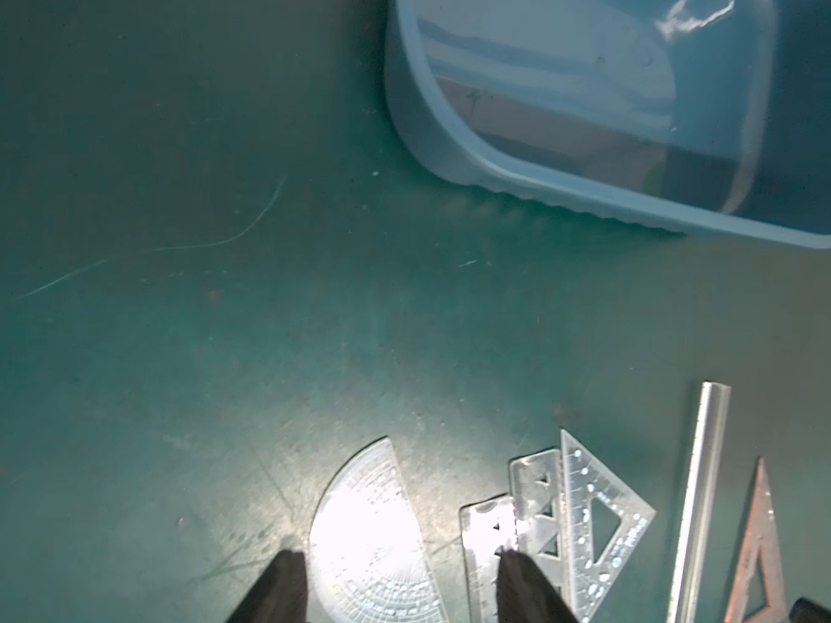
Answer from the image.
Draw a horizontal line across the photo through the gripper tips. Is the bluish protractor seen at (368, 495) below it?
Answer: No.
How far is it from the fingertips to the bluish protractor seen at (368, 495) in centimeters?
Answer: 11.5cm.
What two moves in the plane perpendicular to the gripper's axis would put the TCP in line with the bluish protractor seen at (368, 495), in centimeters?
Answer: Left 1.7cm, down 6.9cm.
